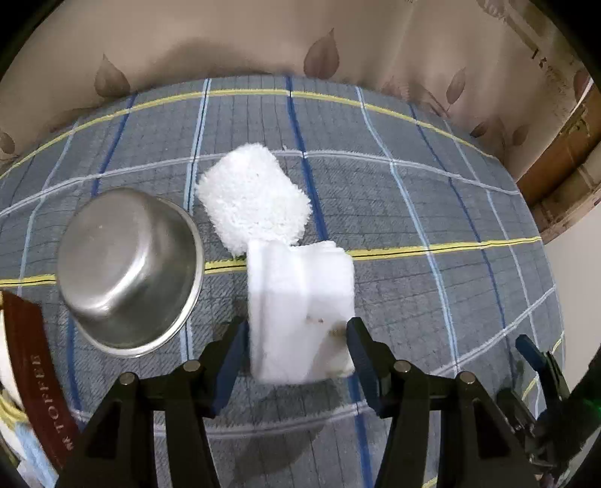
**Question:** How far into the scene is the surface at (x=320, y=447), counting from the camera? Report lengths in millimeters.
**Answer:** ~111 millimeters.

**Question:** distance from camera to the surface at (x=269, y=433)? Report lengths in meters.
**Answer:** ~0.111 meters.

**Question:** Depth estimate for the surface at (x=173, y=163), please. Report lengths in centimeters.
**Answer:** ~17.7 centimeters.

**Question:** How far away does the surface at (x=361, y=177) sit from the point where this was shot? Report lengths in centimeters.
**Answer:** ~20.8 centimeters.

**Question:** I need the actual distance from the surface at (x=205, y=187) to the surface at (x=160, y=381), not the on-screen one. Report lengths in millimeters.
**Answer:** ~110 millimeters.

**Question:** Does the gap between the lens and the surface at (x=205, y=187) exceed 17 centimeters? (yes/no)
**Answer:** No.

